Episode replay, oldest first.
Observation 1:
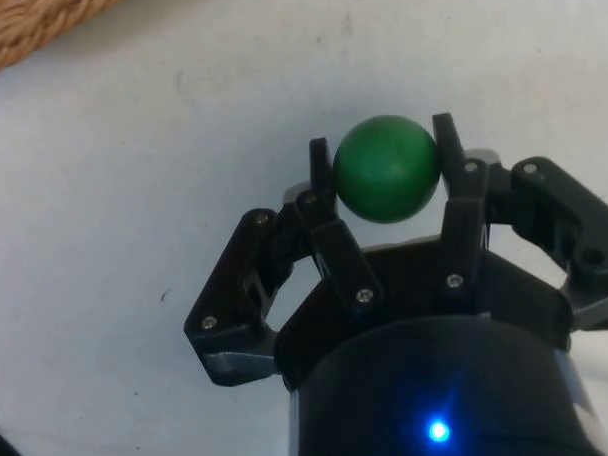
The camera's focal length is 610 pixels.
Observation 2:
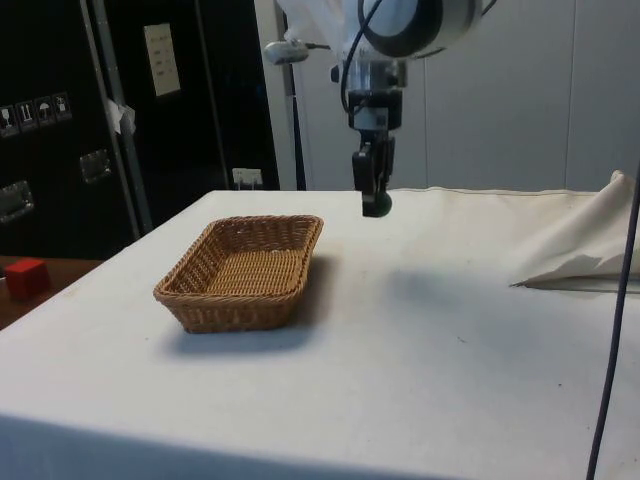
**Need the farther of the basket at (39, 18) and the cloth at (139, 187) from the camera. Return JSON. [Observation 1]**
{"result": "cloth"}

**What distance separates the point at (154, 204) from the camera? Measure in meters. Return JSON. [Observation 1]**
{"result_m": 0.400}

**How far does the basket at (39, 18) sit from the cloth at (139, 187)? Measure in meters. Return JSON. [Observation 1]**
{"result_m": 0.144}

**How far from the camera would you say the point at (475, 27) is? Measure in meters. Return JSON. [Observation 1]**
{"result_m": 0.316}

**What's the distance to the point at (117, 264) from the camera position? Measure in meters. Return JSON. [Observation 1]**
{"result_m": 0.436}

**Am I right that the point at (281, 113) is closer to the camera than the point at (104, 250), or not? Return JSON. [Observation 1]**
{"result": true}

